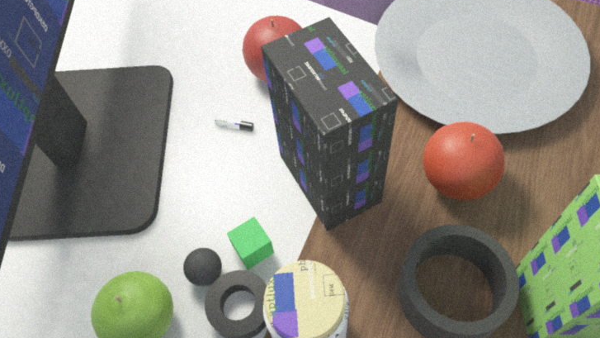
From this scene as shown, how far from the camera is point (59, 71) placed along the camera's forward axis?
639mm

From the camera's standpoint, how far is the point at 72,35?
2.239ft

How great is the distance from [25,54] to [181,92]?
0.19 meters

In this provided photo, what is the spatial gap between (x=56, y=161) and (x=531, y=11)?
1.916 feet

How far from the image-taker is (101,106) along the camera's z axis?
1.994ft

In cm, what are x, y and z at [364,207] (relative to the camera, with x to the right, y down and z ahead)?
(6.4, 3.9, 52.1)

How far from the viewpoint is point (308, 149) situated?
1.428 ft

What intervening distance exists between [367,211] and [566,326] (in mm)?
206

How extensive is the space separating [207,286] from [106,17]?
1.329 feet

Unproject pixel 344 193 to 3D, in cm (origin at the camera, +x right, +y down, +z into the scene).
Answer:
(4.0, 2.2, 47.0)

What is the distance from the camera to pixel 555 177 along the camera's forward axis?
0.54 meters

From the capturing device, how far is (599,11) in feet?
2.13

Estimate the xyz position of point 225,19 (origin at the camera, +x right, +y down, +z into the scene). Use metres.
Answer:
(-0.097, -0.196, 0.682)

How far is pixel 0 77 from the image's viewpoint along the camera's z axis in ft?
1.38

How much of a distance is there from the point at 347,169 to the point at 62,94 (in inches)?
12.31

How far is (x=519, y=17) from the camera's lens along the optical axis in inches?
25.22

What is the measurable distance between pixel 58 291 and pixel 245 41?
31.9 cm

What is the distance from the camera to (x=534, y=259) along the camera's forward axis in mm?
436
